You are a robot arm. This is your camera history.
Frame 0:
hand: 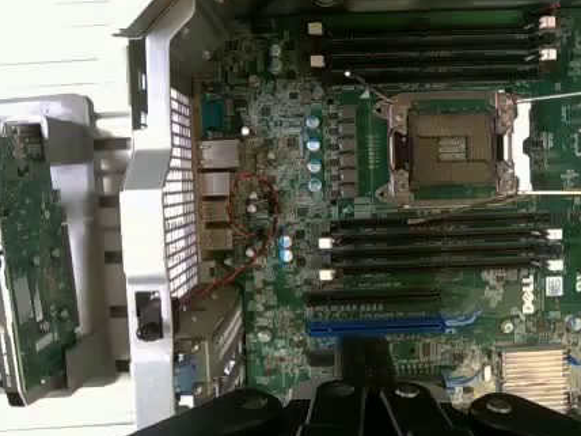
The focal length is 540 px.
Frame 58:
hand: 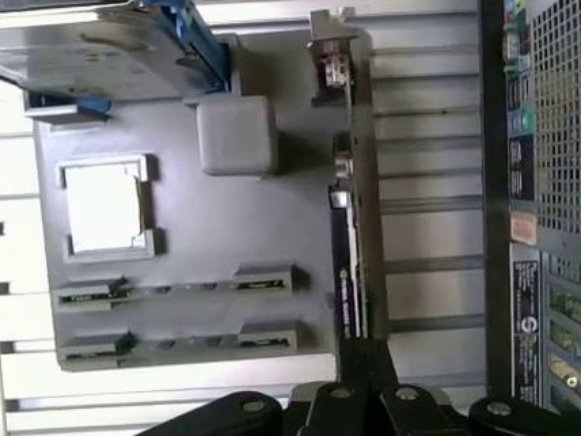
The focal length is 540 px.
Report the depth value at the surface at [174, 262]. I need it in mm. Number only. 348
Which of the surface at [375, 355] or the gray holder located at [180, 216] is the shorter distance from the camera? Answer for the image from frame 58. surface at [375, 355]
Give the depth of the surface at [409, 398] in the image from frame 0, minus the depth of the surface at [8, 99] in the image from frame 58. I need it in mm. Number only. -252
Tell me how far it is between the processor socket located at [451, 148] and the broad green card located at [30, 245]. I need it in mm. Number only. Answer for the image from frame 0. 271
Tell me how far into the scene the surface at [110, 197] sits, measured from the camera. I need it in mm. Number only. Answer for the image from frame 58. 334
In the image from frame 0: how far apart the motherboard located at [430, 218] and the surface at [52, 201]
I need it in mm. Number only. 248
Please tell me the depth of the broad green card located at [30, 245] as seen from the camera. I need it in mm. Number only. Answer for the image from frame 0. 329
